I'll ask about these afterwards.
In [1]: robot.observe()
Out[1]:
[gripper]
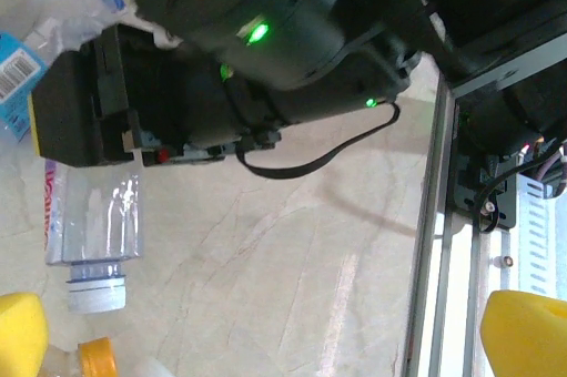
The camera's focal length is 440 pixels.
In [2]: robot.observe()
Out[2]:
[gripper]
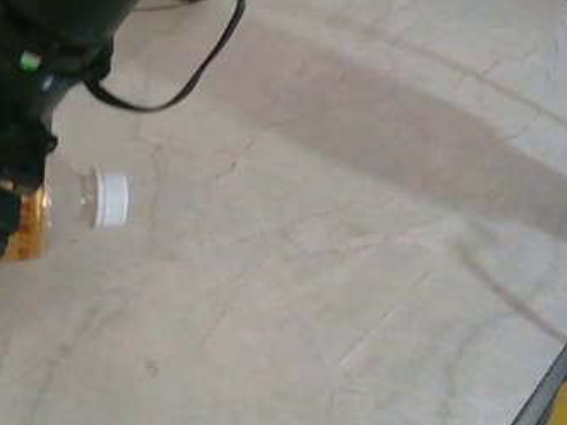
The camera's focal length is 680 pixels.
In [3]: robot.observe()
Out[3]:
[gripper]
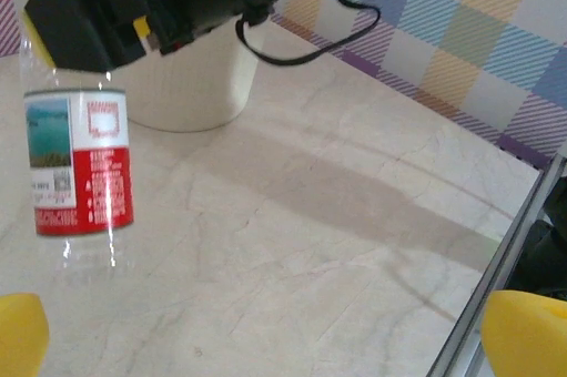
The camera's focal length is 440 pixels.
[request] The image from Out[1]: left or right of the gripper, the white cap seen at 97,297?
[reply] left
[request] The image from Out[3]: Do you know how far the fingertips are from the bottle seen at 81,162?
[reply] about 8.1 inches
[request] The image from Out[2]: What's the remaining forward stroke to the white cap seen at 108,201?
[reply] about 10.0 inches
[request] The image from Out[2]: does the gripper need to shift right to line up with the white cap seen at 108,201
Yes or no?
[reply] no
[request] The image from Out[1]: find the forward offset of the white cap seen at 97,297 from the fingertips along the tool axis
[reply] about 4.6 inches
